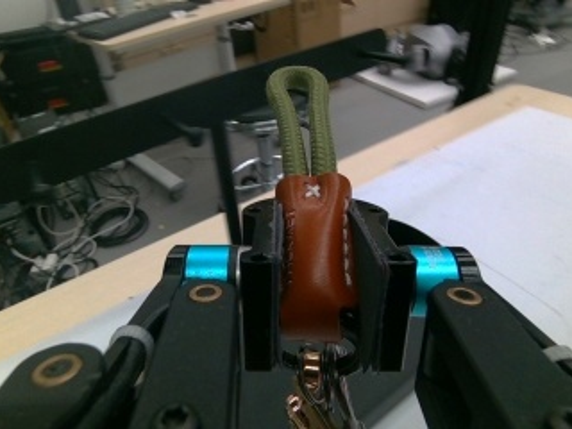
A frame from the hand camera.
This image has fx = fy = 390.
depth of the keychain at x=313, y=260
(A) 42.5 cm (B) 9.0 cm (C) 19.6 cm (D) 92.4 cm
B
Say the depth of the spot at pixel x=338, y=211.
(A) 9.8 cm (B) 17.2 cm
A
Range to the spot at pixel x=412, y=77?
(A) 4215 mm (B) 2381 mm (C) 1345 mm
B
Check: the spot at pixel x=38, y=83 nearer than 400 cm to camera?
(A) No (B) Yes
B
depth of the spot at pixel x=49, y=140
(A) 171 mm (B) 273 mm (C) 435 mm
A
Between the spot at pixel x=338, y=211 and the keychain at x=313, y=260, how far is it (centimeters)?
1.5 cm
